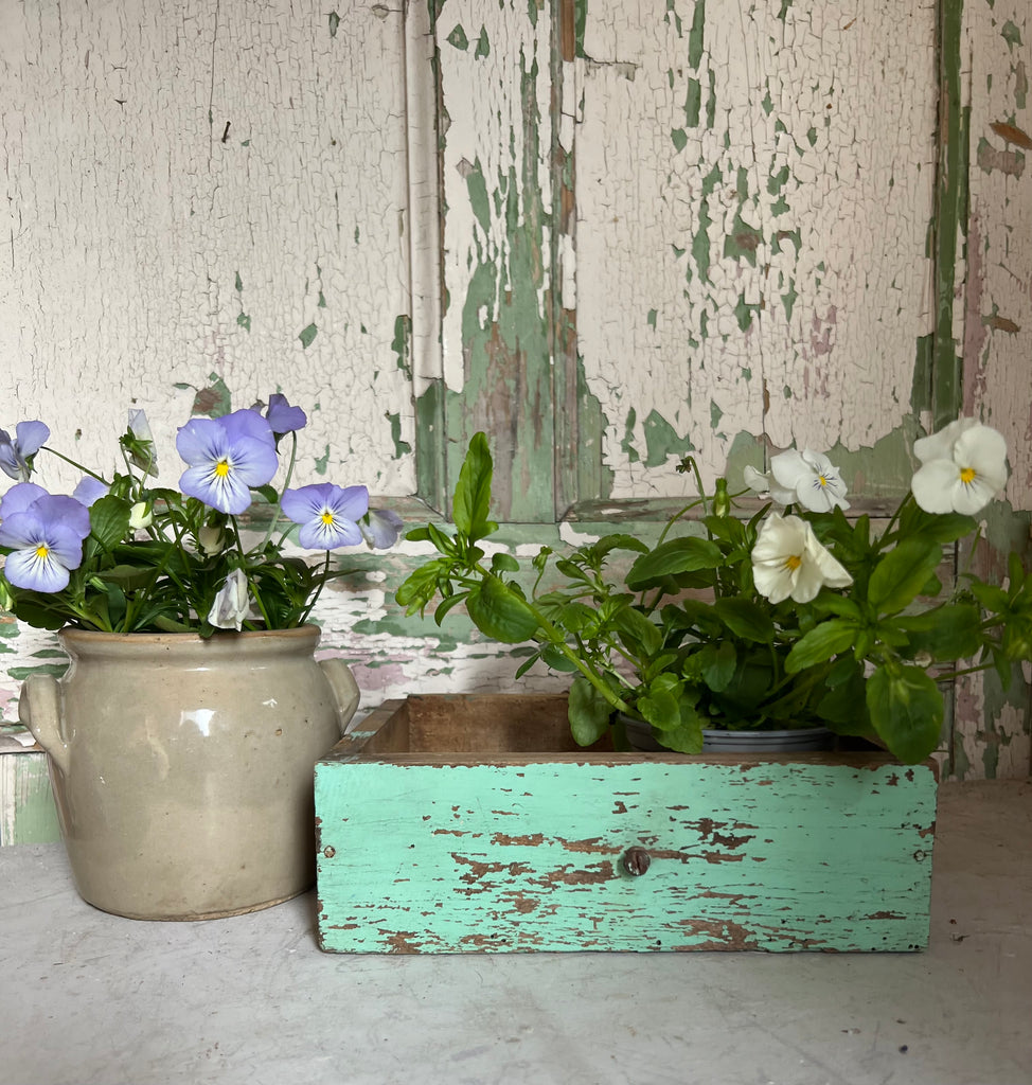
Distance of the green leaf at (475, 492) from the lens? ~26.5in.
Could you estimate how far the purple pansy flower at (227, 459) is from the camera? ~27.1in.
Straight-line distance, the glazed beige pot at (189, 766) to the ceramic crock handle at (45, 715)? ~3.1in.
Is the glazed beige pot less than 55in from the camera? Yes.
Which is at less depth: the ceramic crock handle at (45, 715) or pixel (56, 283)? The ceramic crock handle at (45, 715).
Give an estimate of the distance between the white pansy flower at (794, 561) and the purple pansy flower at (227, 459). ~10.4in.
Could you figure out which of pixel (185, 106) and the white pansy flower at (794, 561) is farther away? Pixel (185, 106).
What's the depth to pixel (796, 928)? ~26.6in.
